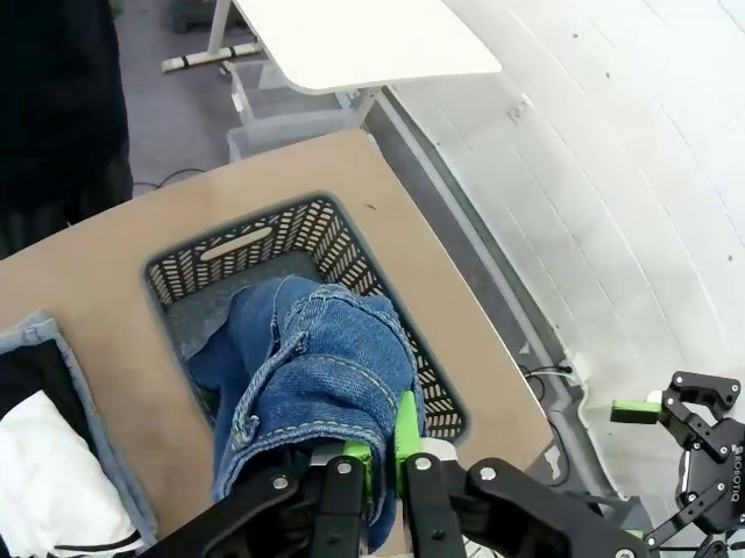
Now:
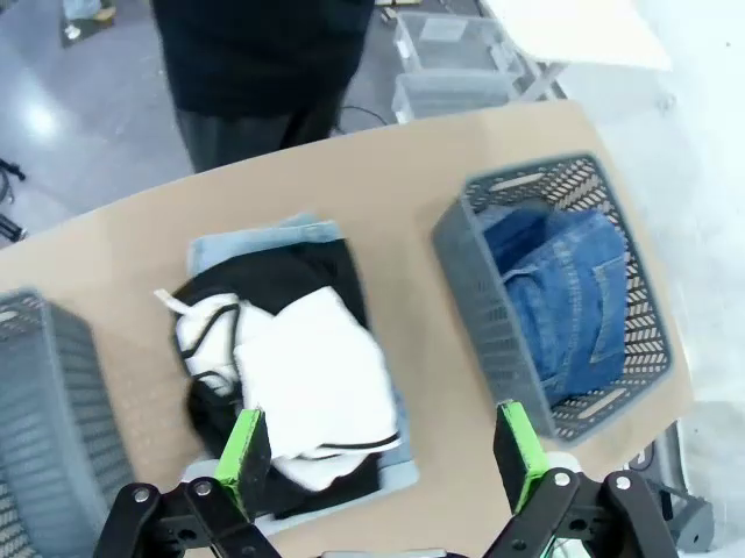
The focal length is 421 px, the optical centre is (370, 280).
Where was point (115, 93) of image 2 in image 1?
out of view
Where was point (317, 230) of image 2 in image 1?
[34, 332]
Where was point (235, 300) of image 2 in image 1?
out of view
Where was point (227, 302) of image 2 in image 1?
out of view
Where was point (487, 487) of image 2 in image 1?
out of view
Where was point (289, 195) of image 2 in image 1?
[28, 295]
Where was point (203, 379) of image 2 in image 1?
out of view
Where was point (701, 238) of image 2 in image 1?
[574, 242]
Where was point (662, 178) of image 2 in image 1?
[524, 188]
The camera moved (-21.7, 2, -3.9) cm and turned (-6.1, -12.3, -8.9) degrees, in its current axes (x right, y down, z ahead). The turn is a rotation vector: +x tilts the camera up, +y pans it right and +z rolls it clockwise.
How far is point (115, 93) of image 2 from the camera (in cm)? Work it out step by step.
Same point in image 1: out of view, so can't triangulate
Estimated depth ~ 137.5 cm
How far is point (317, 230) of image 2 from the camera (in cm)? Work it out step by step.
Same point in image 1: (34, 332)
Lens distortion: too large to triangulate
Estimated depth ~ 44.5 cm
